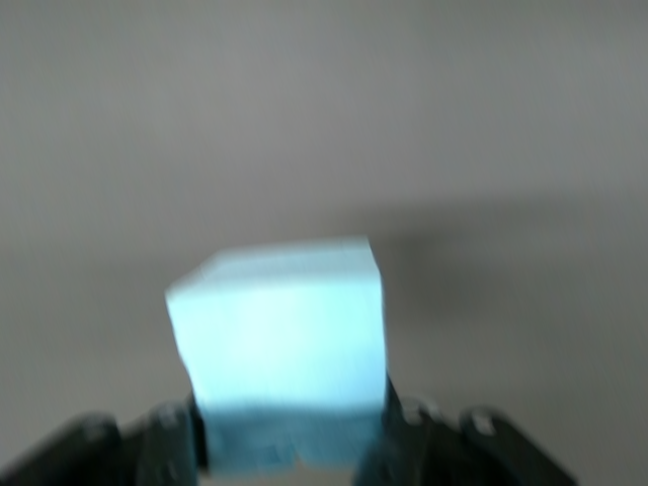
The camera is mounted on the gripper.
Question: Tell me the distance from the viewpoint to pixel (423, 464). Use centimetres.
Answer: Approximately 8.8 cm.

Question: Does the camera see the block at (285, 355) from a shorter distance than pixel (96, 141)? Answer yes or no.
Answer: Yes.

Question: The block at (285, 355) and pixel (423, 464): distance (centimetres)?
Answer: Approximately 4.9 cm.

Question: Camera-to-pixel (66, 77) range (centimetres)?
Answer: Approximately 32.4 cm.

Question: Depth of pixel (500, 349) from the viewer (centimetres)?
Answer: Approximately 36.6 cm.

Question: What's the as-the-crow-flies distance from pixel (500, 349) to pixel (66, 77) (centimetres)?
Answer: Approximately 45.0 cm.

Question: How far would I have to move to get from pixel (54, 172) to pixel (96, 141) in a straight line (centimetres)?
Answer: Approximately 5.1 cm.

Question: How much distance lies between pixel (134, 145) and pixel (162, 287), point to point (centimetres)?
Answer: Approximately 12.9 cm.

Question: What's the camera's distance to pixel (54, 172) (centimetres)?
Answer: Approximately 34.5 cm.

